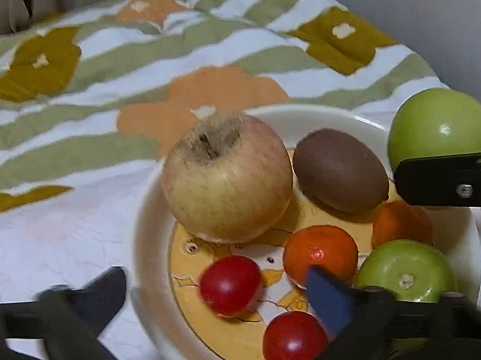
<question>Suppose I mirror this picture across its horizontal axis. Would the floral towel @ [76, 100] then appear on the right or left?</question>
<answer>left</answer>
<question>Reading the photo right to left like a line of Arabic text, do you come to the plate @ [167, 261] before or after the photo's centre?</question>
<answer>after</answer>
